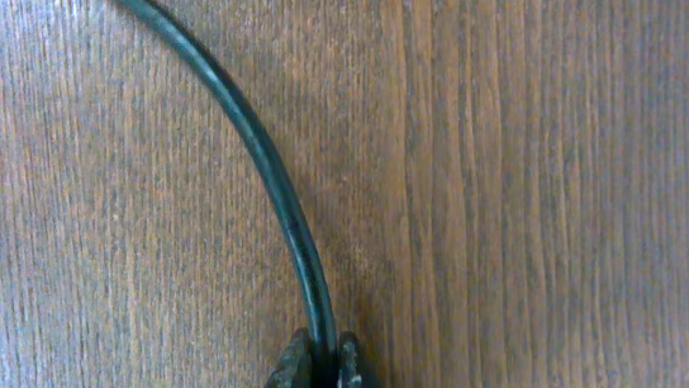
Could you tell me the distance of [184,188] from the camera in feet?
0.322

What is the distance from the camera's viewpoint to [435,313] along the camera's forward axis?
0.106 meters

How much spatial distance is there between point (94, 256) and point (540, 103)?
12.0 centimetres

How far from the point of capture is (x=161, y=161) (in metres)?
0.098

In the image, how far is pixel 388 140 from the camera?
0.106 meters

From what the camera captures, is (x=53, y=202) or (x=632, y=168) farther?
(x=632, y=168)

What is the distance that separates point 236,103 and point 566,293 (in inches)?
3.90

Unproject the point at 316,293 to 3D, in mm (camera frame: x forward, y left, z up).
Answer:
(92, 7, -22)

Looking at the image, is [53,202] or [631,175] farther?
[631,175]

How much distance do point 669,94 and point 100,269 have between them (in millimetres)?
157

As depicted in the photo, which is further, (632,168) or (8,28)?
(632,168)

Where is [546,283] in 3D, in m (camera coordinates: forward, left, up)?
(0.111, -0.054, -0.024)

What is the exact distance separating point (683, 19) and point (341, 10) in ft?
0.318

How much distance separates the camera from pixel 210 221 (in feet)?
0.324

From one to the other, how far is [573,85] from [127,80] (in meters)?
0.115

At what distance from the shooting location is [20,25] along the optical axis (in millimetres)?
94

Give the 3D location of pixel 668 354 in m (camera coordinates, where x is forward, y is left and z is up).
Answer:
(0.115, -0.089, -0.044)

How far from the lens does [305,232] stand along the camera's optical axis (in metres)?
0.095

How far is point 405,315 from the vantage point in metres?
0.105

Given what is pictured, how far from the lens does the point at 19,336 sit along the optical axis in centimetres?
9.2

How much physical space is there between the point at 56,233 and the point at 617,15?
15.6cm
